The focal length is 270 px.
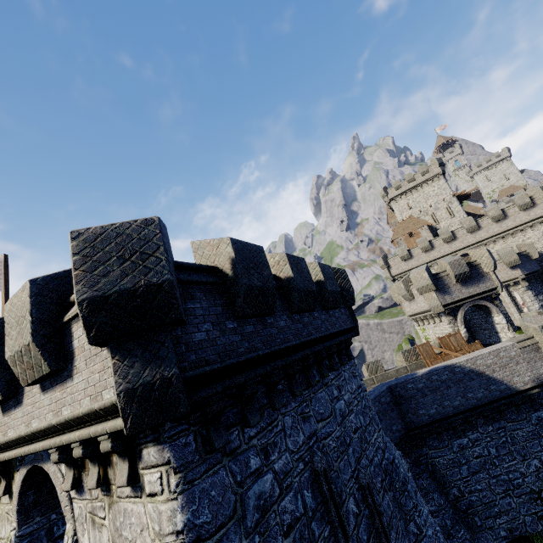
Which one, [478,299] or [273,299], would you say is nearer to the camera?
[273,299]

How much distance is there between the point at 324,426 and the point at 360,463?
2.18 m

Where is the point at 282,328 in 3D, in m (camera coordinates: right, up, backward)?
(0.29, -1.54, -7.30)

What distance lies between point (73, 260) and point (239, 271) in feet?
9.64

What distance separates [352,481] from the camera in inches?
309

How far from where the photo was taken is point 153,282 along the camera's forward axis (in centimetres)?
418

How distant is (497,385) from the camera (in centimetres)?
1625

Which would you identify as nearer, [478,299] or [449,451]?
[449,451]

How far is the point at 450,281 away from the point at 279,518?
22.7 metres

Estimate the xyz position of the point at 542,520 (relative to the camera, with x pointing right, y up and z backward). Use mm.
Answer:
(14743, -13543, -14766)

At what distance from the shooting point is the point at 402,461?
35.5 feet

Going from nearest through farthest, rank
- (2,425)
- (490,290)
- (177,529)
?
1. (177,529)
2. (2,425)
3. (490,290)

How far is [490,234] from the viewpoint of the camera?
119 ft

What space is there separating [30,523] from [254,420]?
685 centimetres

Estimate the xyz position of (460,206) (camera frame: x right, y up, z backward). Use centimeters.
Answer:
(3394, 1167, -4881)

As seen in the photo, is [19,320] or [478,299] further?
[478,299]

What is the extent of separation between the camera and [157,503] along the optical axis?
4.14 m

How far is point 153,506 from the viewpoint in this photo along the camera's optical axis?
418 centimetres

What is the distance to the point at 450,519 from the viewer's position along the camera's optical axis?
14.2 meters

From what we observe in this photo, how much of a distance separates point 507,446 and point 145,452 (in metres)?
20.8

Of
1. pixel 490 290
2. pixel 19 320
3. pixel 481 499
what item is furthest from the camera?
pixel 490 290

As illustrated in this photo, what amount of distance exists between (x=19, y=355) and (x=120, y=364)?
2819 mm

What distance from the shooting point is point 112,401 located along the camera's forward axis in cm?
407
